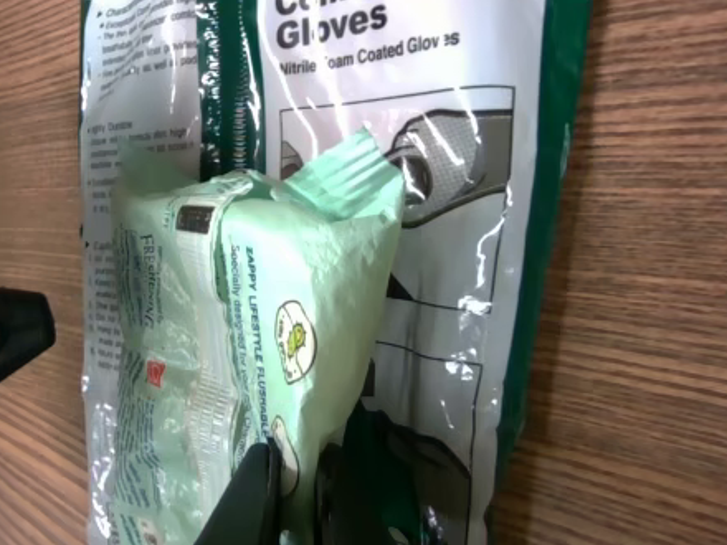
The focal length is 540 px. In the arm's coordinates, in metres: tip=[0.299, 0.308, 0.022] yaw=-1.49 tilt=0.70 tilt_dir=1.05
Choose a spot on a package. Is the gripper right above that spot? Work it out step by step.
Package: pixel (245, 68)
Going straight down, the gripper lands at: (380, 419)
Error right in the image ≈ -0.028 m
Error up in the image ≈ 0.079 m
Image right, in the arm's axes = (cos(yaw), sin(yaw)) = (cos(-1.49), sin(-1.49)) = (0.081, -0.997)
Image up, in the arm's axes = (-sin(yaw), cos(yaw)) = (0.997, 0.081)
Move = error right × image right + error up × image up = -0.028 × (0.081, -0.997) + 0.079 × (0.997, 0.081) = (0.076, 0.034) m
New position = tip + move = (0.299, 0.308) + (0.076, 0.034) = (0.375, 0.342) m
Distance to move = √(0.076² + 0.034²) = 0.083 m
Lined up (within 0.02 m)? 0.083 ≥ 0.02, so no
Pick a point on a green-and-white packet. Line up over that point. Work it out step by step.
Green-and-white packet: pixel (256, 255)
Going straight down, the gripper lands at: (380, 419)
Error right in the image ≈ -0.002 m
Error up in the image ≈ 0.038 m
Image right, in the arm's axes = (cos(yaw), sin(yaw)) = (cos(-1.49), sin(-1.49)) = (0.081, -0.997)
Image up, in the arm's axes = (-sin(yaw), cos(yaw)) = (0.997, 0.081)
Move = error right × image right + error up × image up = -0.002 × (0.081, -0.997) + 0.038 × (0.997, 0.081) = (0.038, 0.005) m
New position = tip + move = (0.299, 0.308) + (0.038, 0.005) = (0.337, 0.313) m
Distance to move = √(0.038² + 0.005²) = 0.038 m
Lined up before moving (within 0.02 m)? 0.038 ≥ 0.02, so no
